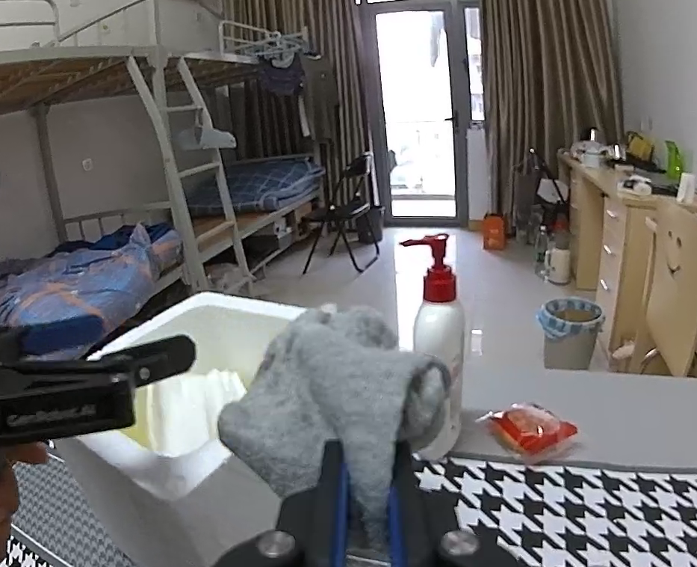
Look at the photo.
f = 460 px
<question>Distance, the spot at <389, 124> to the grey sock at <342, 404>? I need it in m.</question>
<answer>4.03 meters</answer>
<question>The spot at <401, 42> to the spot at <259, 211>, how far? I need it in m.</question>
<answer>1.95 meters</answer>
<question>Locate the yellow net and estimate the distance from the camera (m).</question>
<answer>no yellow net in this image</answer>
